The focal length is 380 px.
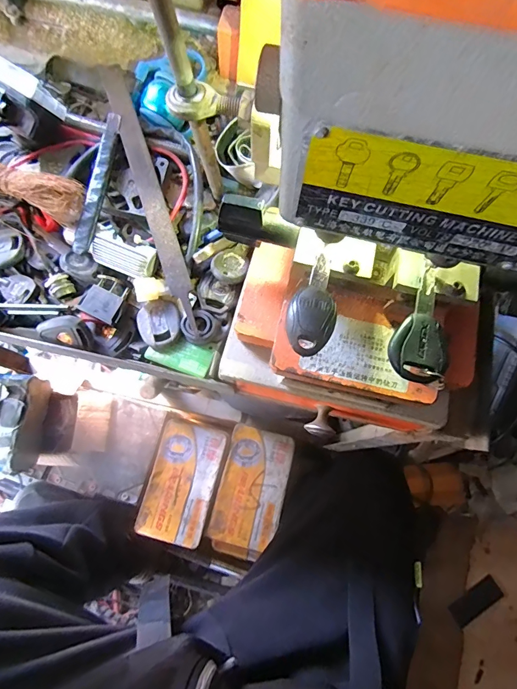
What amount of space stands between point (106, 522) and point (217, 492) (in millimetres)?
171

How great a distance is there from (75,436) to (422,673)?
736 mm

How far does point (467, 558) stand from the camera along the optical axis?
2.436ft

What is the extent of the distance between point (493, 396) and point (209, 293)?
44.6 cm

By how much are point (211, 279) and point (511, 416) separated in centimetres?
45.7

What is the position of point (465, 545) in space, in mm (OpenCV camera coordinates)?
(396, 385, 745)

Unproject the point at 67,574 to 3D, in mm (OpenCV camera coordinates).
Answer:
(-197, 237, 397)

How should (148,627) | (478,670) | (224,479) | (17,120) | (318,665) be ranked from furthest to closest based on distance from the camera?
(478,670)
(224,479)
(318,665)
(148,627)
(17,120)

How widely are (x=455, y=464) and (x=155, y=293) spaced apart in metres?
0.597

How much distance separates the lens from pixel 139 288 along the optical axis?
0.916 ft

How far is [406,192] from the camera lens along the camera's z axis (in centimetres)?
12.2

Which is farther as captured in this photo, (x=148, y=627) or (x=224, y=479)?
(x=224, y=479)

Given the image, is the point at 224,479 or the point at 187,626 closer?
the point at 187,626

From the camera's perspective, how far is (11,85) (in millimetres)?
273

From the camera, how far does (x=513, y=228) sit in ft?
0.419

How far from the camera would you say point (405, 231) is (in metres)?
0.143

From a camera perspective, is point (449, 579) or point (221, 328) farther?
point (449, 579)

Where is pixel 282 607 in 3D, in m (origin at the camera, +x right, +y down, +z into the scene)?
(0.025, 0.279, 0.413)

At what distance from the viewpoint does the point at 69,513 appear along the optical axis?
52.5 cm

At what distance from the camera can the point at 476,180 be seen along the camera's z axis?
0.363 ft

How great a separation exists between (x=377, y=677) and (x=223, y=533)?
245mm

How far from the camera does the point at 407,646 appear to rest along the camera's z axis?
44.9cm

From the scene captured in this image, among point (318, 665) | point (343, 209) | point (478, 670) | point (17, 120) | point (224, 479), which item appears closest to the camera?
point (343, 209)
